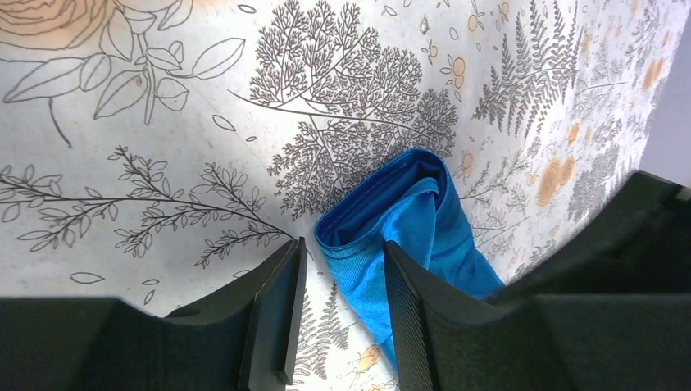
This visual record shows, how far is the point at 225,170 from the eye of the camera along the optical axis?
4.85 inches

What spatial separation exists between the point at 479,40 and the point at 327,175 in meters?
0.122

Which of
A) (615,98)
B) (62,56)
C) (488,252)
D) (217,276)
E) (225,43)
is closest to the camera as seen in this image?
(62,56)

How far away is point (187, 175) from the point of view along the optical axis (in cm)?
11.5

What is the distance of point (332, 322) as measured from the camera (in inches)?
7.15

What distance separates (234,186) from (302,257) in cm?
4.1

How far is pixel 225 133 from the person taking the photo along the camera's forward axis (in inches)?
4.71

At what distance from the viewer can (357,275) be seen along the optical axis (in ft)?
0.519

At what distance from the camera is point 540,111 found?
275 millimetres

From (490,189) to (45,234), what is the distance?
247 mm

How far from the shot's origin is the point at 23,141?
88mm

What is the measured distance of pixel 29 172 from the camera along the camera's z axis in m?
0.090

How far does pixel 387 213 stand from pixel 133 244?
0.097 m

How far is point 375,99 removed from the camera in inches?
6.27

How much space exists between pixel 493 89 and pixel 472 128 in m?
0.029

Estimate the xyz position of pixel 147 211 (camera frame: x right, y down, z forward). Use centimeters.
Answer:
(-6.2, 0.5, 11.0)

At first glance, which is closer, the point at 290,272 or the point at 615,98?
the point at 290,272

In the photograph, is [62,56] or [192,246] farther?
[192,246]

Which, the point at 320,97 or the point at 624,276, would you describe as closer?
the point at 320,97

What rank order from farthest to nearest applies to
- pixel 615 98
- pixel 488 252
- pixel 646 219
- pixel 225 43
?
1. pixel 615 98
2. pixel 488 252
3. pixel 646 219
4. pixel 225 43

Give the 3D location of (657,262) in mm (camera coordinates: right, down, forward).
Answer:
(144, 31, 159)

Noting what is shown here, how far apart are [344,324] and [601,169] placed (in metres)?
0.412

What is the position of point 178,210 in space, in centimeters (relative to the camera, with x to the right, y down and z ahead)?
(-5.5, 0.5, 11.6)
